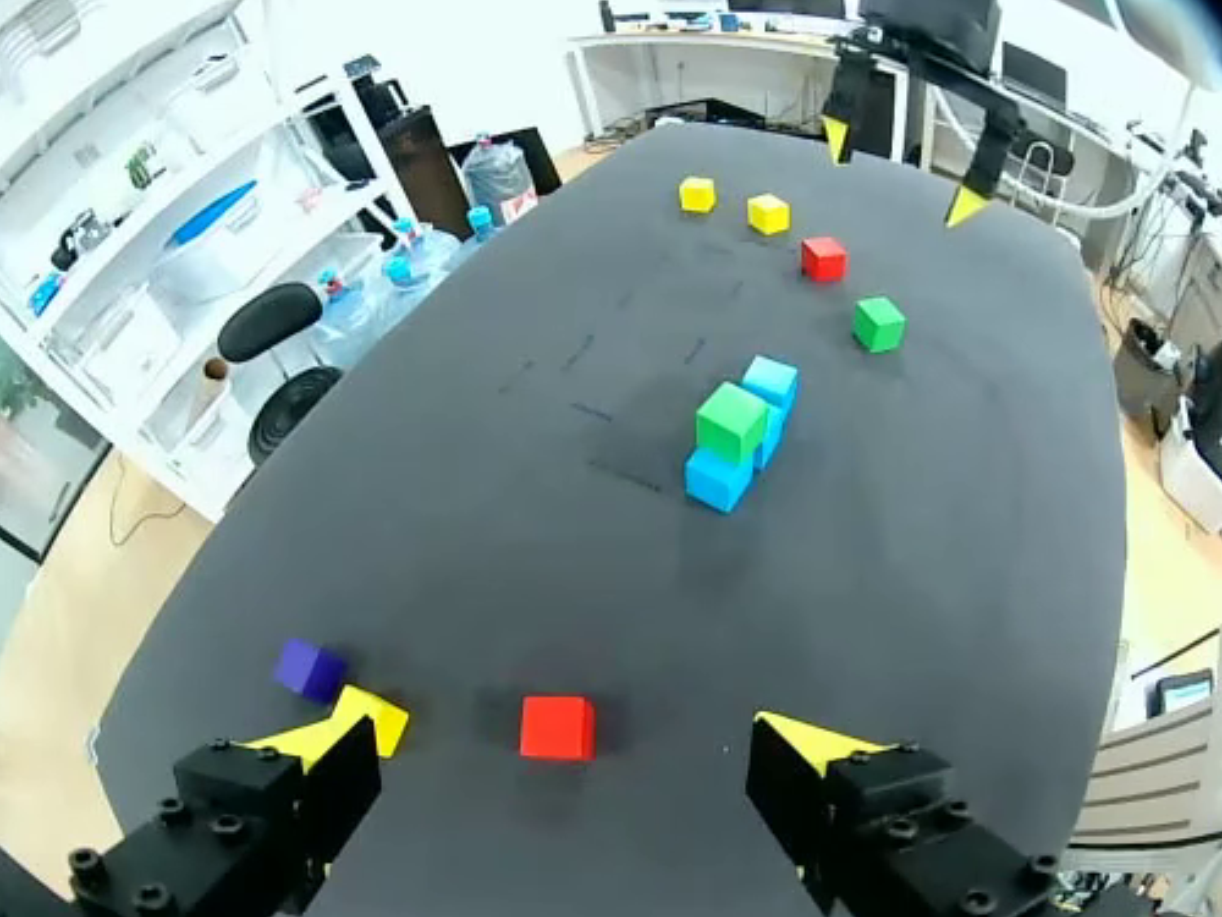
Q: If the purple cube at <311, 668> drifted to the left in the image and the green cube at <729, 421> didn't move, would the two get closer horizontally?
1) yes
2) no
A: 2
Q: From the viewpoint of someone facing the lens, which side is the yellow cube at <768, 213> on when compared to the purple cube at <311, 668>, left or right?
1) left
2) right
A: 1
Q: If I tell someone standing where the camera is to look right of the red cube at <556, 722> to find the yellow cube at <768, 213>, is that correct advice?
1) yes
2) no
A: 1
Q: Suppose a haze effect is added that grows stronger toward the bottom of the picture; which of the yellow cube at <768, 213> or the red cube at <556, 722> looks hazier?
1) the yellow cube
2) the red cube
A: 2
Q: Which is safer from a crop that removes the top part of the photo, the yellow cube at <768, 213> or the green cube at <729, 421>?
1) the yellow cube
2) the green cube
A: 2
